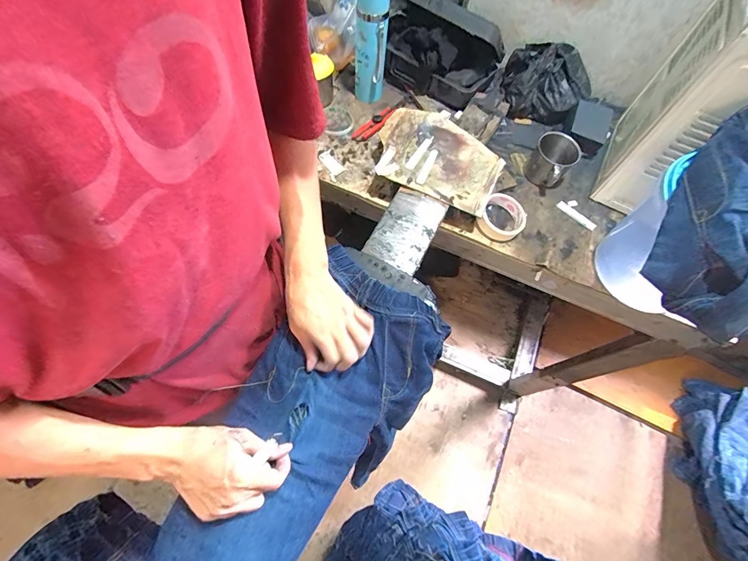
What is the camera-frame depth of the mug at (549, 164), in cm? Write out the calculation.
Opposite edges: (570, 136), (531, 183)
Real span across the line of sight ~ 12.6 cm
Span in the image = sqrt((570 - 531)**2 + (183 - 136)**2) = 61 px
Focal length ~ 350 px
Distance from the camera = focal length * real span / span in the image = 350 * 12.6 / 61 = 72.3 cm
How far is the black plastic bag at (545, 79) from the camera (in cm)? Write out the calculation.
Opposite edges: (499, 85), (590, 85)
Real span across the line of sight ~ 20.6 cm
Span in the image = 590 - 499 = 91 px
Distance from the camera = focal length * real span / span in the image = 350 * 20.6 / 91 = 79.2 cm
